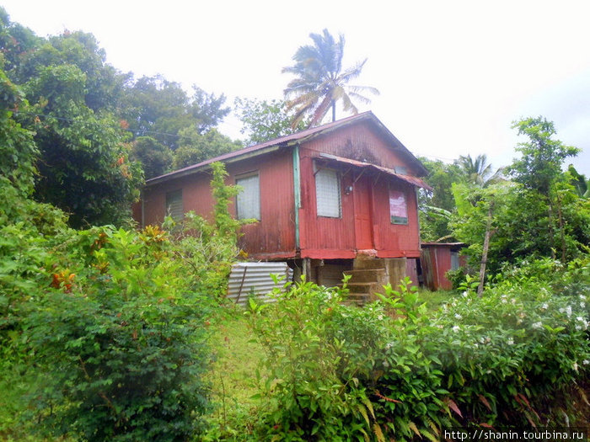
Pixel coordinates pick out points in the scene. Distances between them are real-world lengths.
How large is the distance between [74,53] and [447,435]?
46.8 ft

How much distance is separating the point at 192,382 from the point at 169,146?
25.1 meters

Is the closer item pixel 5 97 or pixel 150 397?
pixel 150 397

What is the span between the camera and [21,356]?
3828 mm

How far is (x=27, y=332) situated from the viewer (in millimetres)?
2301

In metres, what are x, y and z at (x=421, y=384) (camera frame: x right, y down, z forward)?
(0.84, 1.09, 2.92)

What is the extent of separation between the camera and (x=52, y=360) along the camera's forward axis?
2.29m

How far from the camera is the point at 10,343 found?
397 cm

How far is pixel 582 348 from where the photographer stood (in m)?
4.17

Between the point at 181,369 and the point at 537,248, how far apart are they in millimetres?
9025

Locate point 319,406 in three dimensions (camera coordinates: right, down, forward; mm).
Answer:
(145, 1121, 2660)

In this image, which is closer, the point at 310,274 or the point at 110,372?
the point at 110,372

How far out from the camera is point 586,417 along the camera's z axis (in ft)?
14.1

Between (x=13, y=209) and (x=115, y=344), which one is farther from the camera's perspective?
(x=13, y=209)

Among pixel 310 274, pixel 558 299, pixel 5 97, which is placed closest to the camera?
pixel 558 299

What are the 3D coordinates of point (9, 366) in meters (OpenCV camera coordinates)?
(-2.46, 1.26, 3.79)

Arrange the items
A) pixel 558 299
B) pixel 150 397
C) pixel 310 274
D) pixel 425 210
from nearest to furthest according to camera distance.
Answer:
pixel 150 397 → pixel 558 299 → pixel 310 274 → pixel 425 210

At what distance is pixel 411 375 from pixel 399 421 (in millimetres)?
303

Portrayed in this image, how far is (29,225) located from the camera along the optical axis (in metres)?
5.85

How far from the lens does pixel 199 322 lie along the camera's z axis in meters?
2.49

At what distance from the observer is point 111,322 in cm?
222

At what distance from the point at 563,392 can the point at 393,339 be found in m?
2.29

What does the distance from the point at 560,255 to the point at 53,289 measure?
362 inches
